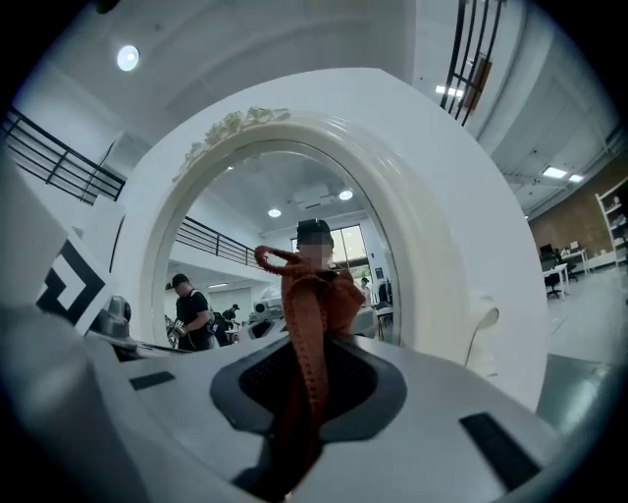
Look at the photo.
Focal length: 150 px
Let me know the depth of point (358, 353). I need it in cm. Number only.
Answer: 6.6
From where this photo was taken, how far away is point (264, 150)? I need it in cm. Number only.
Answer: 22.5
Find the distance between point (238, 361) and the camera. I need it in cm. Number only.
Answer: 5.7
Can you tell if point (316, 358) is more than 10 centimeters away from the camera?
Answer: No.
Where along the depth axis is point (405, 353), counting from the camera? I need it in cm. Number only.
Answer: 6.1
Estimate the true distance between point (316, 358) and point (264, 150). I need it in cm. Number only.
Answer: 29.9
